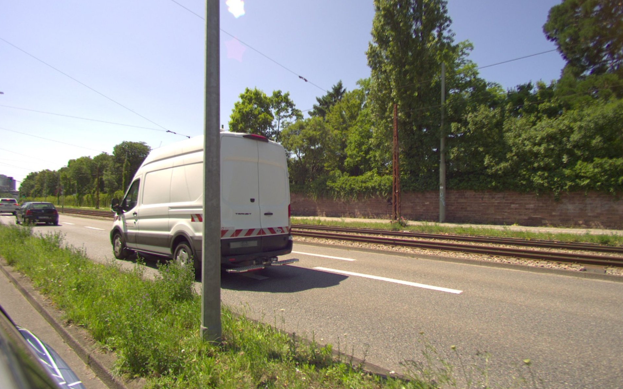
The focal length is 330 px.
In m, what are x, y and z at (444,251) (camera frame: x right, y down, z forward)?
(3.84, 1.59, 9.49)

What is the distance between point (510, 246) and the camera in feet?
35.4

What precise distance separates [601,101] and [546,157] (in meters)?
6.03

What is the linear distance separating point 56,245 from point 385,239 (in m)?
9.38

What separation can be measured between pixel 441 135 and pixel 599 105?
772 centimetres

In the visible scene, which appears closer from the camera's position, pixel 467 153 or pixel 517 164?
pixel 517 164

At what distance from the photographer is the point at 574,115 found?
17.5 metres

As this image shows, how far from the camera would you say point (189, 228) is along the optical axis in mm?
5924

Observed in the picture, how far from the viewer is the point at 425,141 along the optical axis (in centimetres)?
2189

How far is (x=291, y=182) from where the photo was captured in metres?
5.72

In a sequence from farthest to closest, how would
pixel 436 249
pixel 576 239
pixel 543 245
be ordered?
1. pixel 576 239
2. pixel 543 245
3. pixel 436 249

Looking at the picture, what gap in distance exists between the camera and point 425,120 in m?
21.8

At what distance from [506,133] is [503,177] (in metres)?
2.61

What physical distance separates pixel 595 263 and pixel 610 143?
13085 millimetres

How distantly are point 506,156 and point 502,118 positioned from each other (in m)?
2.60

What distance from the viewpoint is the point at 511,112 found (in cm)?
2033

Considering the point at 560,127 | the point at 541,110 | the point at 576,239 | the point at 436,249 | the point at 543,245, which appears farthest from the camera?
the point at 541,110

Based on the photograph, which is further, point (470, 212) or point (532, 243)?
point (470, 212)

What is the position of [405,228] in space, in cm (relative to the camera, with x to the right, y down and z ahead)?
(496, 176, 1744)

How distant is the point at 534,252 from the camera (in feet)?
27.9

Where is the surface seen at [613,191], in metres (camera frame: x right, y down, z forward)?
(14.70, -0.12, 16.12)

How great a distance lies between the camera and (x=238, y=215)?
5.10 meters

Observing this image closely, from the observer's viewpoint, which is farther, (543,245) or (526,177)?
(526,177)
